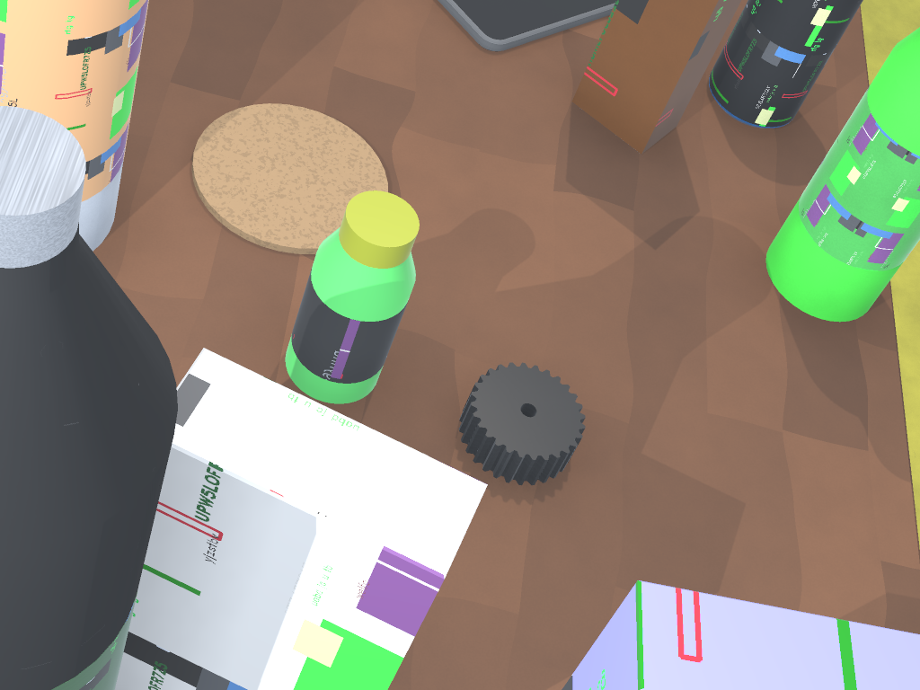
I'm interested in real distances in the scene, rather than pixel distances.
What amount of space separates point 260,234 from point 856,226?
281mm

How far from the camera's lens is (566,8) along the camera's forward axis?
35.55 inches

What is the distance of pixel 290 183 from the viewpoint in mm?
768

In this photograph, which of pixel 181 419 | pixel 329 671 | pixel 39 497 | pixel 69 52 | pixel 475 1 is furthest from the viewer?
pixel 475 1

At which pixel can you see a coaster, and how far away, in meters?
(282, 174), 0.771 meters

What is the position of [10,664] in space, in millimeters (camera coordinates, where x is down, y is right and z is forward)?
(79, -111, 399)

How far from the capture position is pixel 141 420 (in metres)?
0.372

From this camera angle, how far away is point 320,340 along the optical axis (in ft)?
2.204

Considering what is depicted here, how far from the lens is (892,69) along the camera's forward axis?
724 millimetres

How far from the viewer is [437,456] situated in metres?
0.697

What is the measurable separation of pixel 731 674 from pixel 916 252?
1.718m

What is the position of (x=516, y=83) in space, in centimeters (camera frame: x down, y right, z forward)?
(-14.0, 3.0, 86.5)

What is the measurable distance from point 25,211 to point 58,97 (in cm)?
32.2

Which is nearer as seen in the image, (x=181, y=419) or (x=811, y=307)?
(x=181, y=419)

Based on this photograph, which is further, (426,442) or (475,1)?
(475,1)

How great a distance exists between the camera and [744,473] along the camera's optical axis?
738 mm

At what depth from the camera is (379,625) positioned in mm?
484

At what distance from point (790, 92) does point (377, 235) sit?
33.1cm
